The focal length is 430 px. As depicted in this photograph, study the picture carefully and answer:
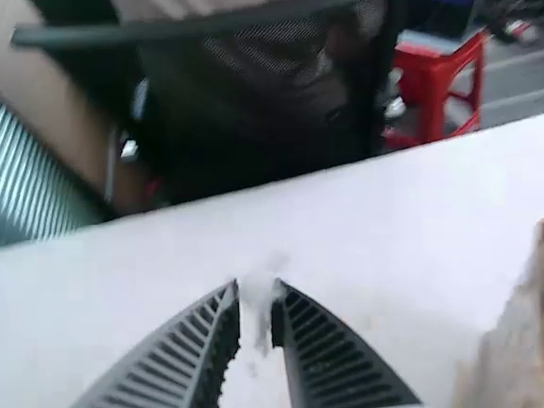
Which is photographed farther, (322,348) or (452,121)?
(452,121)

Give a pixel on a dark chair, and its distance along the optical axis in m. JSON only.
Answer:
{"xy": [246, 88], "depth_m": 0.596}

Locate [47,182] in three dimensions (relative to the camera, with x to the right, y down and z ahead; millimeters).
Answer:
(-539, -51, 1022)

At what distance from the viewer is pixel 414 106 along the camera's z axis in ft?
4.609

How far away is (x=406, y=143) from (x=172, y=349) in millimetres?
1377

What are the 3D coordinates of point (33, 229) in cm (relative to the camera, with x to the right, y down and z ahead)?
(-54.1, 5.7, 96.3)

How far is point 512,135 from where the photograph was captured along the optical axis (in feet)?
1.641

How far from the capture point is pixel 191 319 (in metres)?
0.109

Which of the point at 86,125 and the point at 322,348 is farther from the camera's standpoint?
the point at 86,125

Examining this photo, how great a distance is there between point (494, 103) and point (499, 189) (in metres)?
1.421

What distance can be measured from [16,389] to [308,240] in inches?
11.93

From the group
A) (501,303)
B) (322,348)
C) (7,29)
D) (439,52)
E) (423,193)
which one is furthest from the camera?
(439,52)

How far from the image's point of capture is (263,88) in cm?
59.9

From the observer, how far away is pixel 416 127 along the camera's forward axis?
138.5 centimetres

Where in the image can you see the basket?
(529, 341)

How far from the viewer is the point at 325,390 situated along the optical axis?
87 millimetres

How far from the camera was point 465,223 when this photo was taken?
43.0 centimetres

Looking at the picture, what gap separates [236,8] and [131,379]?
1.413 feet

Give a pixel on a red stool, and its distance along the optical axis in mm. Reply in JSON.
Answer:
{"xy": [435, 77], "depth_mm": 1193}

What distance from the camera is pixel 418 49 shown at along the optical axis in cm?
117.8
